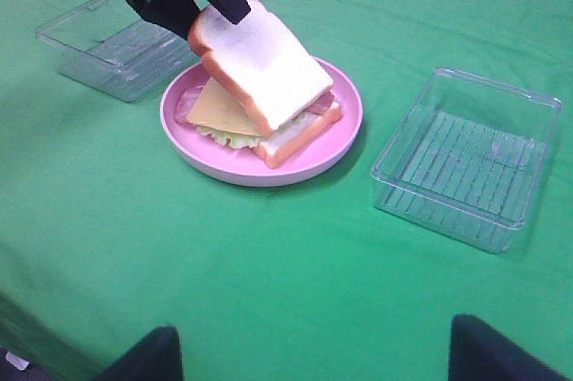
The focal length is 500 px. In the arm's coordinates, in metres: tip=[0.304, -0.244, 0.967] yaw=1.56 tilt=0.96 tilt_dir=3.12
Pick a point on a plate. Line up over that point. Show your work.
Plate: at (340, 137)
Going straight down, the gripper lands: below the image
Gap right in the image ≈ 0.047 m
Gap up in the image ≈ 0.316 m
Image right, in the arm's axes = (cos(yaw), sin(yaw)) = (cos(1.56), sin(1.56)) = (0.011, 1.000)
Image up, in the arm's axes = (-sin(yaw), cos(yaw)) = (-1.000, 0.011)
Move = gap right × image right + gap up × image up = 0.047 × (0.011, 1.000) + 0.316 × (-1.000, 0.011) = (-0.315, 0.050) m
New position = tip + move = (0.304, -0.244) + (-0.315, 0.050) = (-0.011, -0.194) m
Length of the move = √((-0.315)² + 0.050²) = 0.319 m
Lined up to begin with (within 0.02 m)? 0.319 ≥ 0.02, so no
